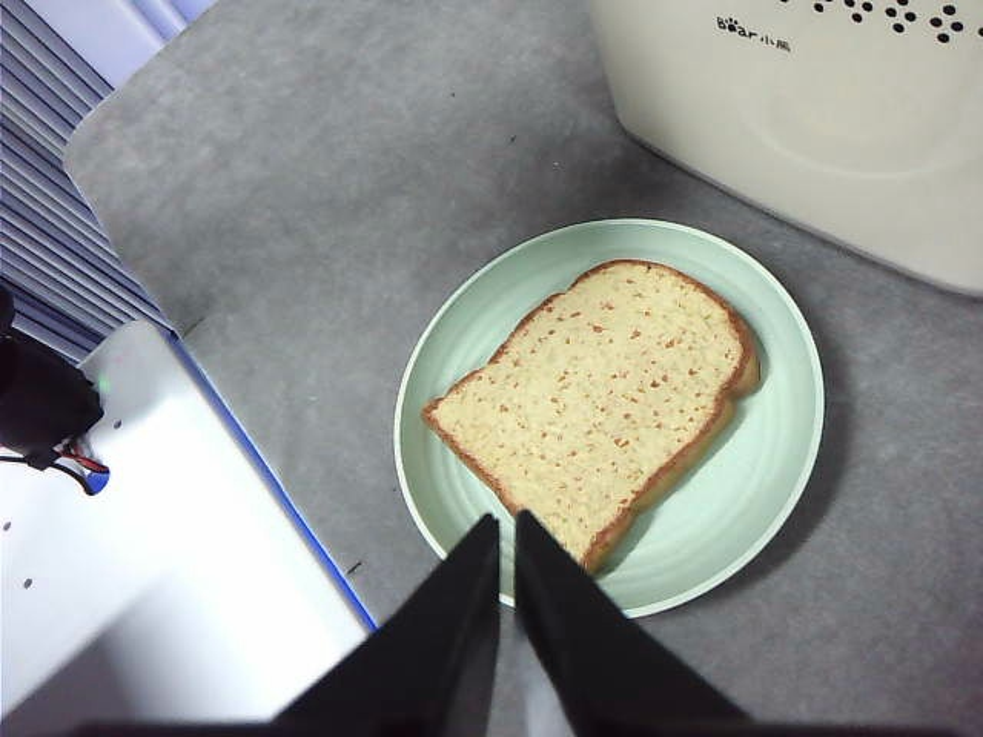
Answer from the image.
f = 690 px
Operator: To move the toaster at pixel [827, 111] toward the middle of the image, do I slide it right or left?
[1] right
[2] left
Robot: [2]
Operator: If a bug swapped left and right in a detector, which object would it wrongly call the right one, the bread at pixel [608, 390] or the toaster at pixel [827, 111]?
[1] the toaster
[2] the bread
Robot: [2]
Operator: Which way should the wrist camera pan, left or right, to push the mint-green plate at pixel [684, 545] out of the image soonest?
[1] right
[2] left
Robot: [2]
